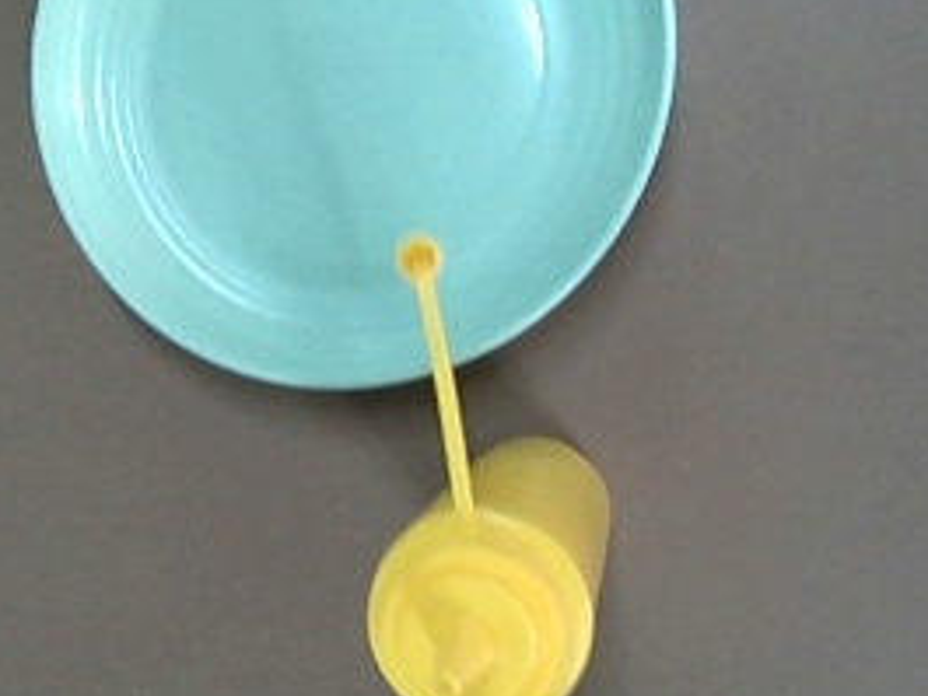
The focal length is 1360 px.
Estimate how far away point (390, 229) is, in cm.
42.5
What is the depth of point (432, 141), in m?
0.42
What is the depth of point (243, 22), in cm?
43.4
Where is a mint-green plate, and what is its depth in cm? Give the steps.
Position in the image: (358, 8)
Opposite edges: (36, 57), (674, 57)
Size in pixels = 674 − 36 = 638 px
Physical size ≈ 19.8 cm
Distance from the camera = focal length × physical size / size in pixels = 1360 × 19.8 / 638 = 42.2 cm
